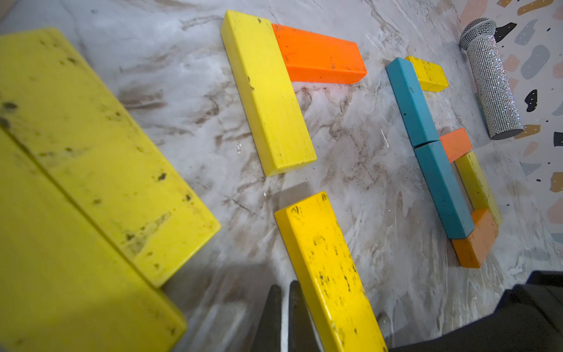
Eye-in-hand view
The orange block at pixel (321,59) measures 3.4 centimeters across.
The straight-line distance between the orange block at pixel (321,59) and the speckled yellow plank at pixel (344,320) is 15.2 centimeters.
